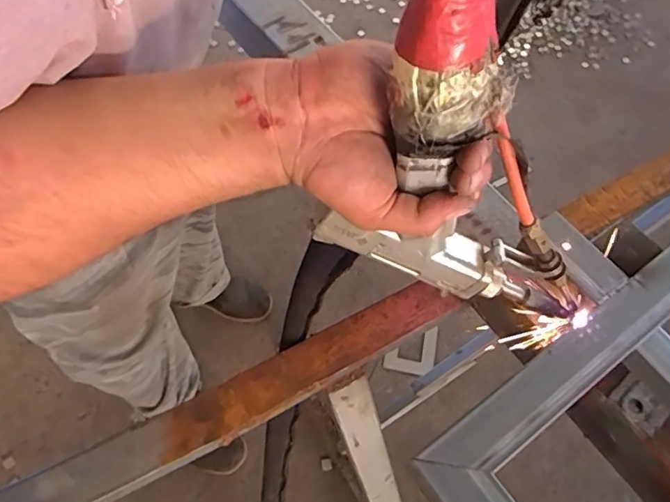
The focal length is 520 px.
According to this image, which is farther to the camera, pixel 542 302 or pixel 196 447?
pixel 196 447

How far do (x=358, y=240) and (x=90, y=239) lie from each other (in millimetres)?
163

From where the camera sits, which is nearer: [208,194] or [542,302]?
[208,194]

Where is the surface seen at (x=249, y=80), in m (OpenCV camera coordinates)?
(-0.048, -0.095, 0.292)

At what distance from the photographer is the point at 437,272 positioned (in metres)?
0.373

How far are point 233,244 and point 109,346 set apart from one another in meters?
0.609

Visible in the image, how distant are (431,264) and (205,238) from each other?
76.7cm

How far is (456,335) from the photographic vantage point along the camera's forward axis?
1.256m

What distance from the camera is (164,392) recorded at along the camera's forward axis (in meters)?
1.002

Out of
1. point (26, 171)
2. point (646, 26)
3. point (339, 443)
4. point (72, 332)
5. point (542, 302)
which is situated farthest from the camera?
point (646, 26)

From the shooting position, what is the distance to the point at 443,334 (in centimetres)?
125.4

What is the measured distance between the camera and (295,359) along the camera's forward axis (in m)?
0.538

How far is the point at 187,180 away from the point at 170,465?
1.074 feet

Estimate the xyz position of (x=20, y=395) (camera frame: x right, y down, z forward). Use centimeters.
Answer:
(-68.6, 31.6, 118.9)

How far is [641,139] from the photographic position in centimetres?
145.9

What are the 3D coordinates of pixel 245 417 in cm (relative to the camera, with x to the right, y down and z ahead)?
(-8.6, 16.1, 51.6)

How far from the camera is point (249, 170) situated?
29.7 centimetres

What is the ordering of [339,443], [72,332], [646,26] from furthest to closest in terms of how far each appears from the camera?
[646,26] > [339,443] > [72,332]

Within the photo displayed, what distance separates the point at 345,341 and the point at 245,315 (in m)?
0.744

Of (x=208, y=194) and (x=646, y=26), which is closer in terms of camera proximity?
(x=208, y=194)

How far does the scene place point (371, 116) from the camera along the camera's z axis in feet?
0.979

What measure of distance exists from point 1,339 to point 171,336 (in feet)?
1.742

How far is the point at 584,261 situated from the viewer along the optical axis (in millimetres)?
416
